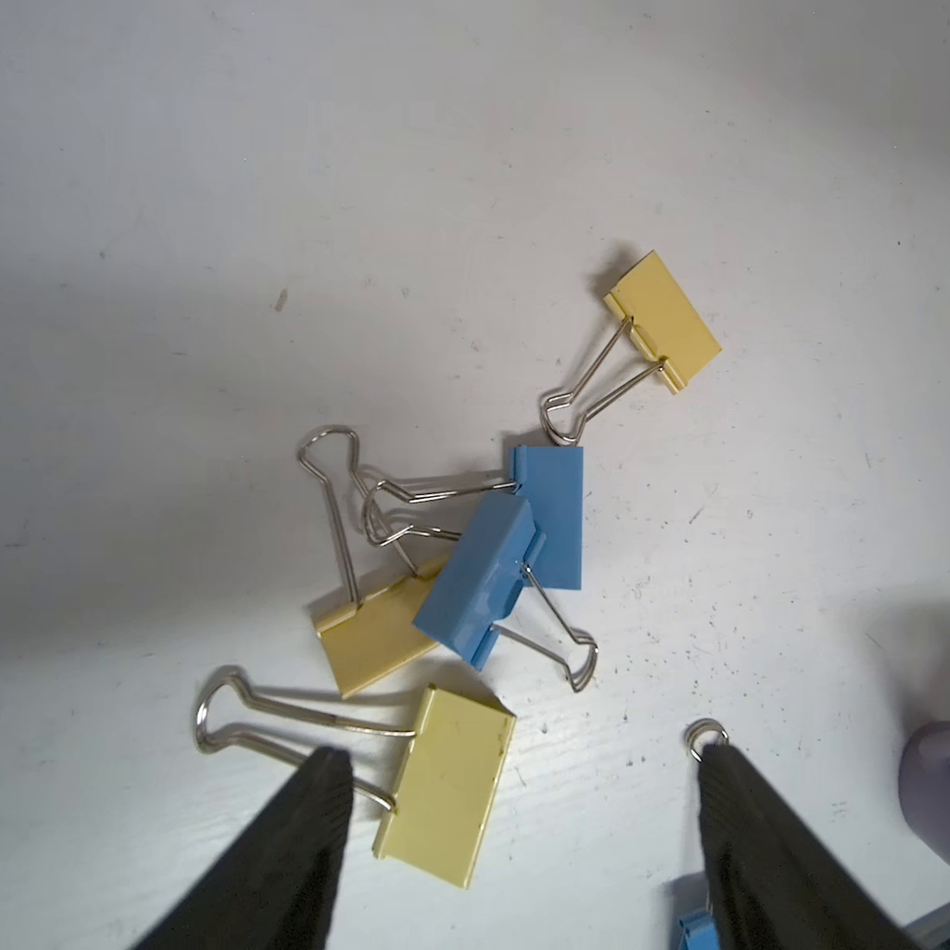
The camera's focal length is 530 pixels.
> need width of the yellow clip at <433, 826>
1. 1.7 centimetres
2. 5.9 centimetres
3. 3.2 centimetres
3
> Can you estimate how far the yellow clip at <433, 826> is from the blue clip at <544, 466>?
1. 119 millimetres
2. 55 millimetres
1
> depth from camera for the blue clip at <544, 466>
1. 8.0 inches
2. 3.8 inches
1
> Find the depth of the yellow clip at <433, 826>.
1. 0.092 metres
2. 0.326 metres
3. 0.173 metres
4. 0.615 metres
3
